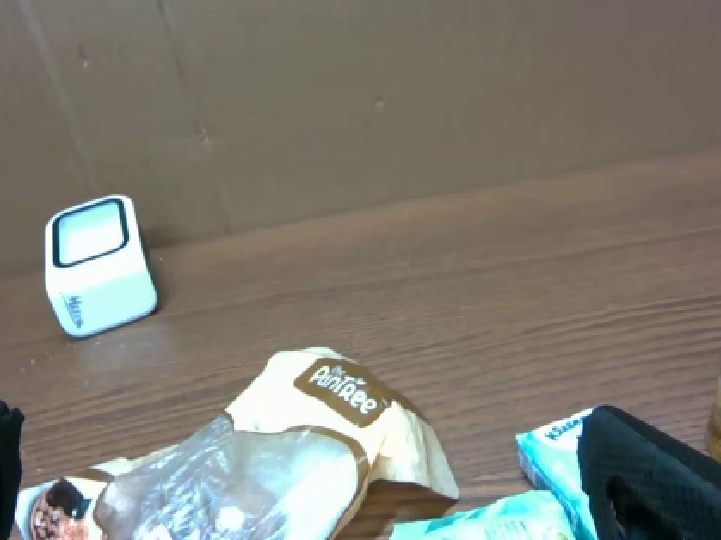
The horizontal offset in the image from the tool tip to the packet at 267,477 is 2.4 cm to the left.
The remaining forward travel before the fingers are even with the packet at 267,477 is 13.4 cm.
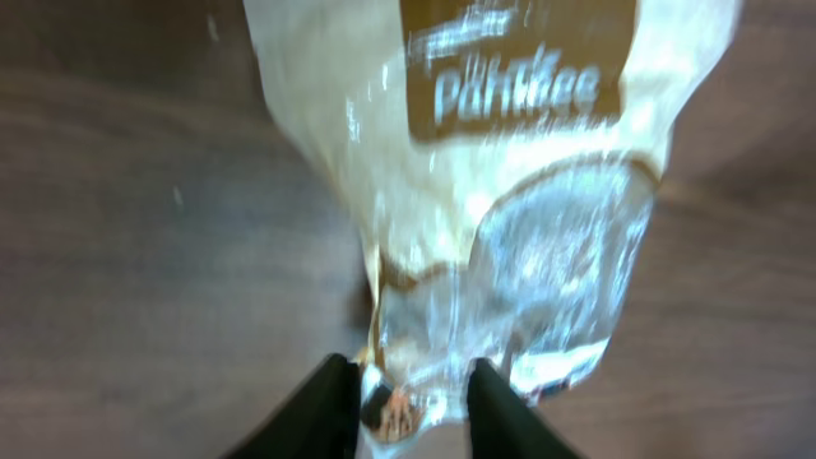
The horizontal offset in the image from the tool tip to the packet at 477,112 is 2.3 cm to the right.
The remaining forward travel before the fingers are even with the packet at 477,112 is 6.4 cm.
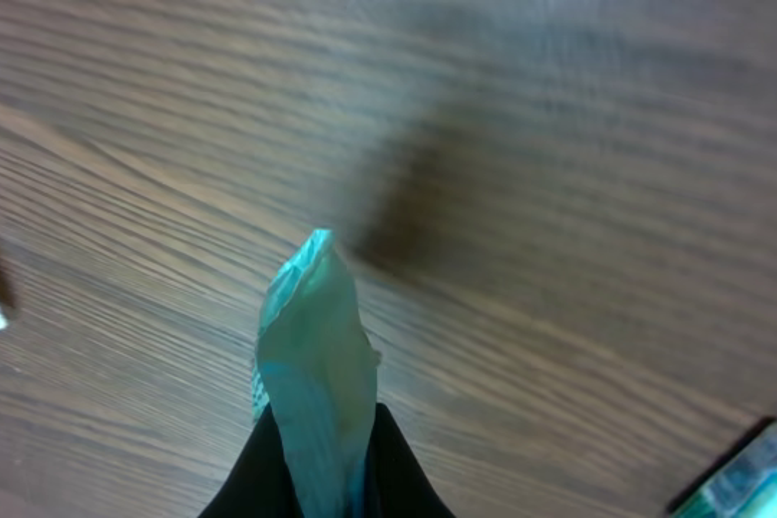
The horizontal offset in the image from the tool tip to the green packet at 754,487 is 18.3 cm to the right.
The remaining forward travel before the fingers are even with the green packet at 754,487 is 7.5 cm.
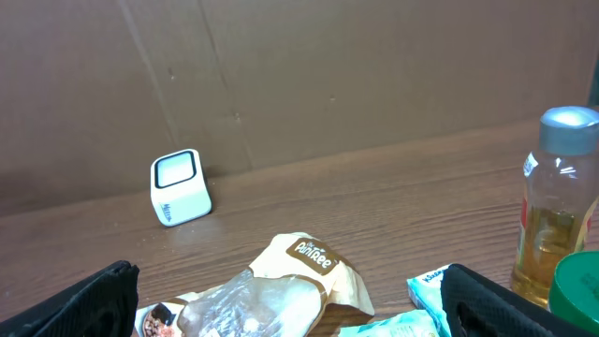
The horizontal offset in the image from the tool tip to the green packet at 413,323 is 9.0 cm to the right.
The remaining forward travel before the fingers are even with the green packet at 413,323 is 9.2 cm.
